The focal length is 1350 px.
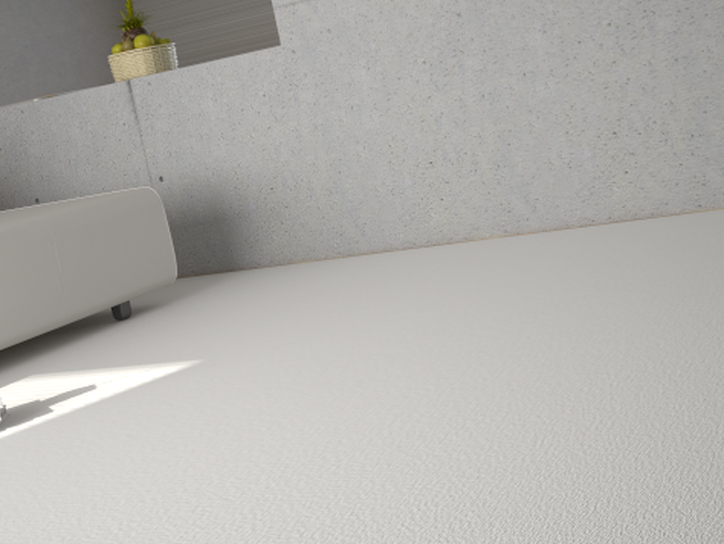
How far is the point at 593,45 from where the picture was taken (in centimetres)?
539

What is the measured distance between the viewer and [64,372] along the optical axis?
4901mm

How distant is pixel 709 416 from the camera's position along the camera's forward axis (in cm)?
275

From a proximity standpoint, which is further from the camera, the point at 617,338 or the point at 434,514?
the point at 617,338

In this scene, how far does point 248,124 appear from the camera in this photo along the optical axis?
6.38m

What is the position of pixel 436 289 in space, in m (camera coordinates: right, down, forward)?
(0.27, 0.06, 4.89)

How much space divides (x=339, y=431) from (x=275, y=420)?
0.97ft

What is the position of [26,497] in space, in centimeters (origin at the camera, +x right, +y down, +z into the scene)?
(-79, 53, 334)

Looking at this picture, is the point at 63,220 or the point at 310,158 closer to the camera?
the point at 63,220

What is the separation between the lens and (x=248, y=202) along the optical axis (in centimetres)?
648

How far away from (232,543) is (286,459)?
50 centimetres

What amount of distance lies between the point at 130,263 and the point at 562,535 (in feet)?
12.1

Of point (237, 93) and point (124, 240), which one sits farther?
point (237, 93)

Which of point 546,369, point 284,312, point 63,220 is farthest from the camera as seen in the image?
point 63,220

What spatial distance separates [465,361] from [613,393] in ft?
2.27

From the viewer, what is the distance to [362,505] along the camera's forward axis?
8.87 ft

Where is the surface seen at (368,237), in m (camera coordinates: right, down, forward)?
(0.03, -0.16, 6.18)

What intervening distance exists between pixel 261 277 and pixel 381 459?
3.27m

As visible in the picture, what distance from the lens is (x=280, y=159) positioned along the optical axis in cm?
633

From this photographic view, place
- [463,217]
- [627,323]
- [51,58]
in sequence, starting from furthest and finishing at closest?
[51,58] > [463,217] > [627,323]

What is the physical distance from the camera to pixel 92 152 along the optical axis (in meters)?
6.93

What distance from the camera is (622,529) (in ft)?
7.46

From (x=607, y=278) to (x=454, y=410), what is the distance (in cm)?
132
